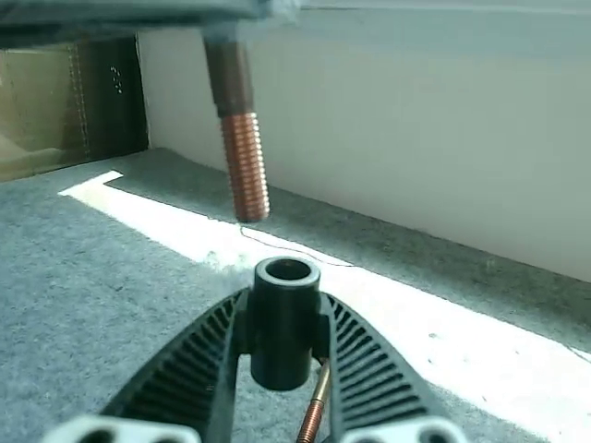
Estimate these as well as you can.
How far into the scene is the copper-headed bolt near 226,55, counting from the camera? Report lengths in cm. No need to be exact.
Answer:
Its depth is about 10 centimeters.
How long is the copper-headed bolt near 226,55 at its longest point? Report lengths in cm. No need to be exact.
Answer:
5 centimeters end to end.
